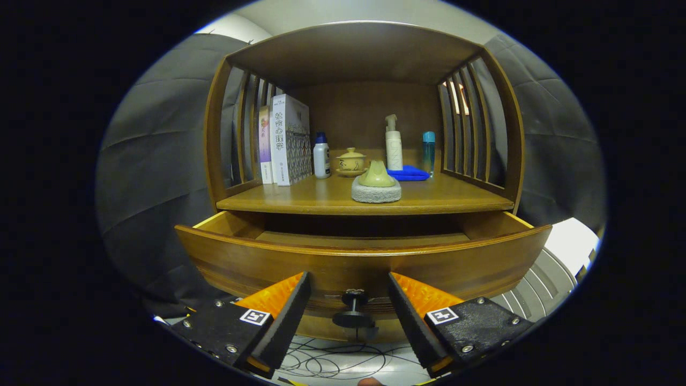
Is the surface at (459, 256) more distant from the camera than 0.06 m? Write 1 for yes and 0 for no. 1
How far away from the viewer does the surface at (370, 82) sit? [m] No need to be exact. 0.45 m
The surface at (364, 236) or the surface at (391, 255), farther from camera? the surface at (364, 236)
